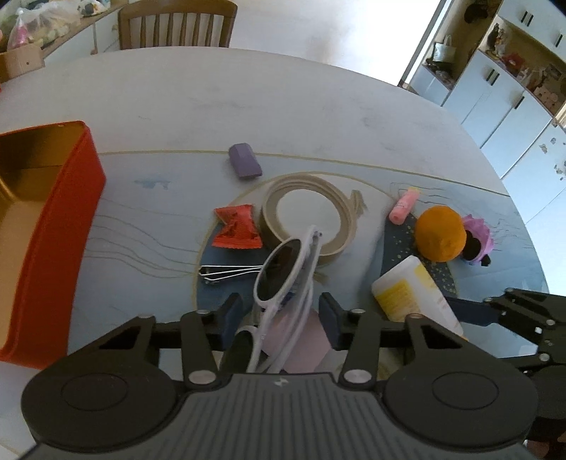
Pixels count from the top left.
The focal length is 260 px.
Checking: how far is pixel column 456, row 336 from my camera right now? Roughly 70 mm.
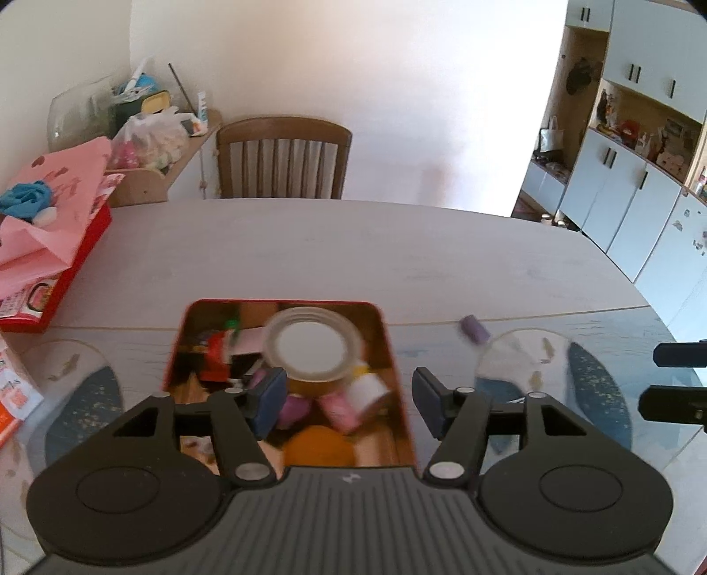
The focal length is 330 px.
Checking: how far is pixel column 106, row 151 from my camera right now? Roughly 383 mm.
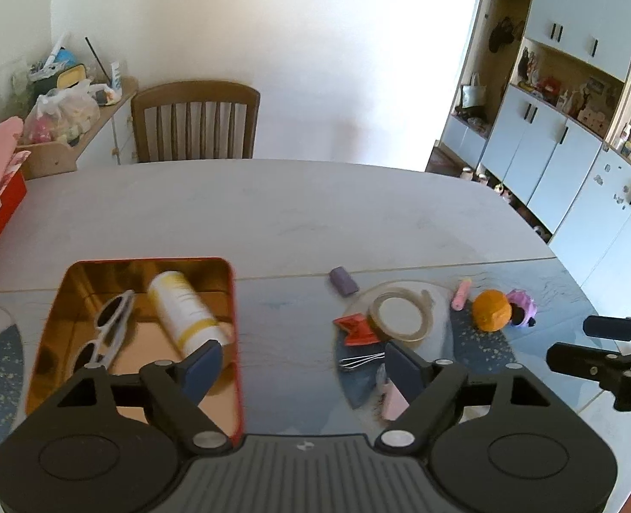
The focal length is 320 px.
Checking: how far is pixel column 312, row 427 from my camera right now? Roughly 259 mm.
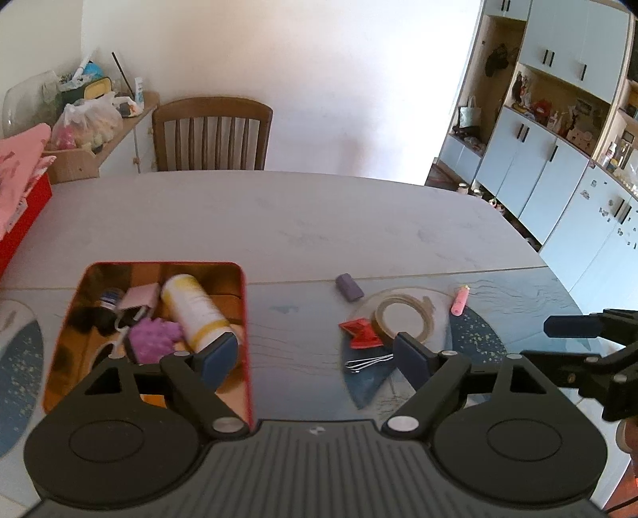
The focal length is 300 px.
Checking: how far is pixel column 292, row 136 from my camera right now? Roughly 1157 mm.
